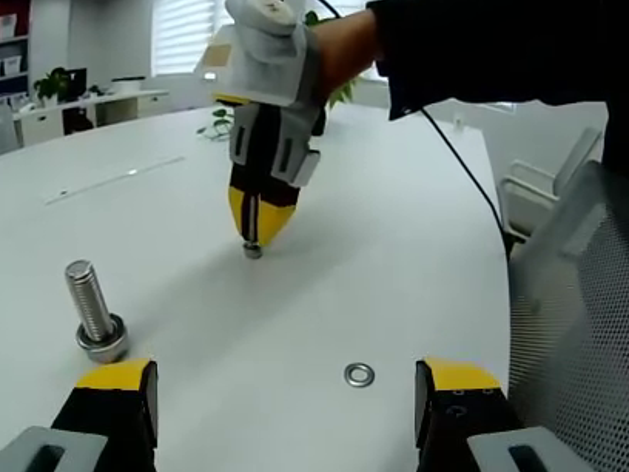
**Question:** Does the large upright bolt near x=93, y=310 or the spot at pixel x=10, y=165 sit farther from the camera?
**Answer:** spot at pixel x=10, y=165

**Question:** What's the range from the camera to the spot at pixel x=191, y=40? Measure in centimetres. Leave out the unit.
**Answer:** 321.3

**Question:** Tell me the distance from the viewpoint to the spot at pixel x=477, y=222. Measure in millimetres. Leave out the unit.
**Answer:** 435

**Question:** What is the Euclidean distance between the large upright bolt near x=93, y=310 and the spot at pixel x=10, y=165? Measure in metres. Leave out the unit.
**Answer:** 0.734

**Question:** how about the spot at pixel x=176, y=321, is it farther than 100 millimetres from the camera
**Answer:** yes

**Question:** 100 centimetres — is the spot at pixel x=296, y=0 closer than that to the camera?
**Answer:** no

